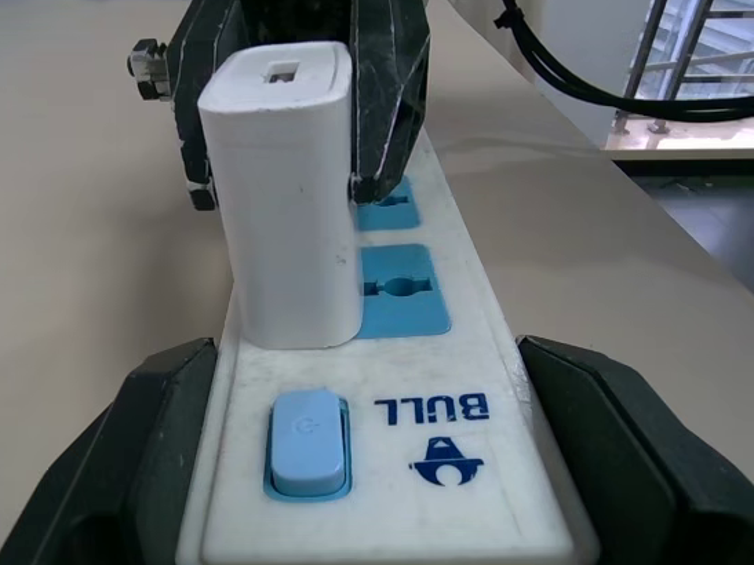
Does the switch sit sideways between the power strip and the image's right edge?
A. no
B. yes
A.
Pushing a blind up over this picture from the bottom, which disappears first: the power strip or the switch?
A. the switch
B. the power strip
B.
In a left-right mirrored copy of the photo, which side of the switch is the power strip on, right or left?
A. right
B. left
B.
